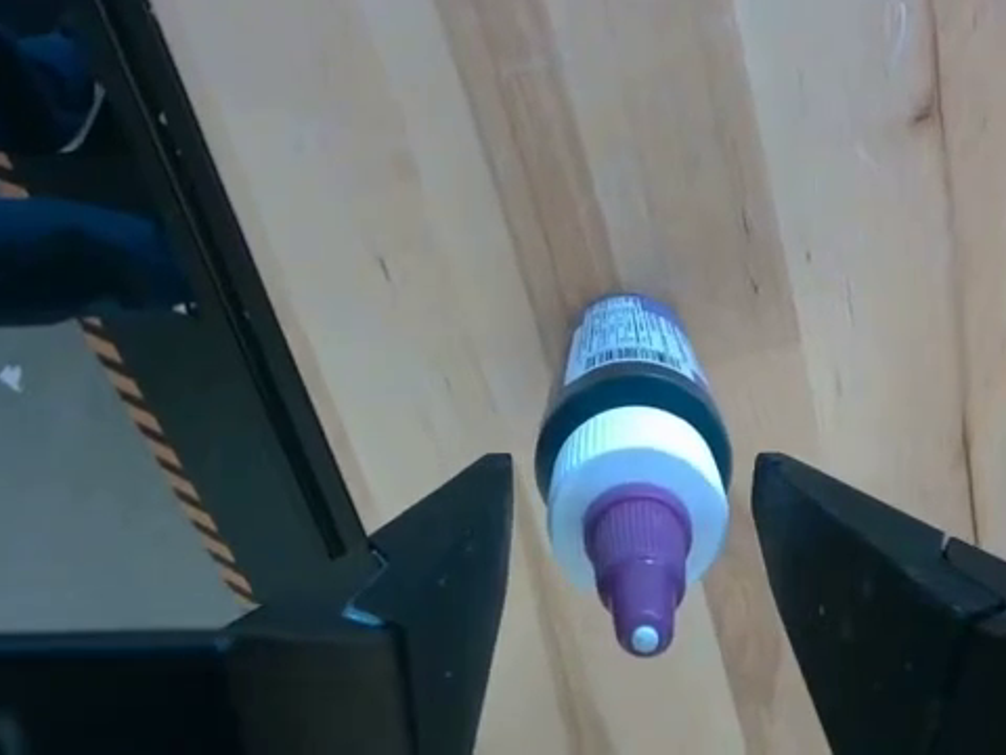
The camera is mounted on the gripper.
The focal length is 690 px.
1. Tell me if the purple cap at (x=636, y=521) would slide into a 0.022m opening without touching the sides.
yes
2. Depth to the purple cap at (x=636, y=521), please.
Somewhere near 8.9cm.
